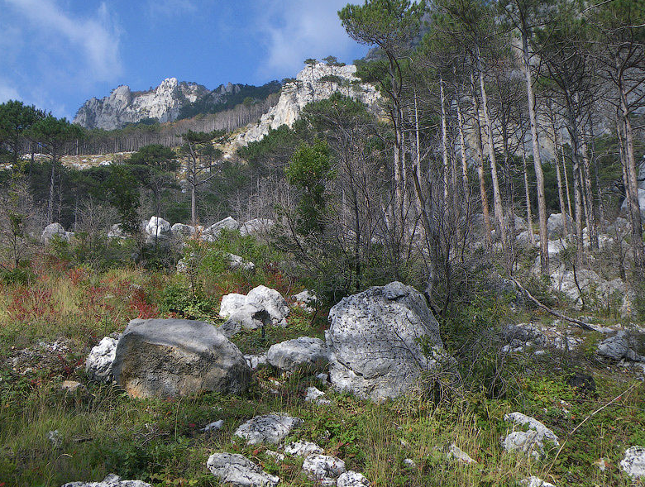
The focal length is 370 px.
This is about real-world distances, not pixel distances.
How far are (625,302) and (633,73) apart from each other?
5.12 meters

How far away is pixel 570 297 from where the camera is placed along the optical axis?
8.54 m

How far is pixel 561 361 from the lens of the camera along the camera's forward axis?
5405mm

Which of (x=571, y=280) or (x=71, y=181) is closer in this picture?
(x=571, y=280)

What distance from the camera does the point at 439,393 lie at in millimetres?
4767

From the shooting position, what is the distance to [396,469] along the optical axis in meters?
3.42

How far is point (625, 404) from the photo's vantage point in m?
3.91

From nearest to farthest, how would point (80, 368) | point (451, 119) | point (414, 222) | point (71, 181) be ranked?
point (80, 368), point (414, 222), point (451, 119), point (71, 181)

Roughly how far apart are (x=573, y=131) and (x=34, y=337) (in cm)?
1690

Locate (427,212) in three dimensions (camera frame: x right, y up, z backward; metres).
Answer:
(1.65, 0.49, -5.90)

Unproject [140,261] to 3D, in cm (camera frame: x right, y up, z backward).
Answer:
(-576, -57, -1149)

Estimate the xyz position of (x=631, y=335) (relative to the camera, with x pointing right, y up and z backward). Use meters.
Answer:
(4.49, -1.33, -5.55)

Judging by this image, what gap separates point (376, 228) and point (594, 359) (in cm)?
429

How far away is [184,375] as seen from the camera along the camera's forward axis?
5047 millimetres

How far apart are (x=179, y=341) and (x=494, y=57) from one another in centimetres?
1551

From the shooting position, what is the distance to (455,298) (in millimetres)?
5972

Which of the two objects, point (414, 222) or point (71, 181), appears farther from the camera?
point (71, 181)

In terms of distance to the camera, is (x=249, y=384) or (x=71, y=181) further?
(x=71, y=181)

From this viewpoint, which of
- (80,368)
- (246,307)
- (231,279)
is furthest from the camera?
(231,279)

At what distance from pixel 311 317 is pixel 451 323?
3936 mm

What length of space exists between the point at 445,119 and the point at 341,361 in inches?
640

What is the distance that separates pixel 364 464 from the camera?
365cm

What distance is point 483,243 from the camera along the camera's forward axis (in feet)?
27.2
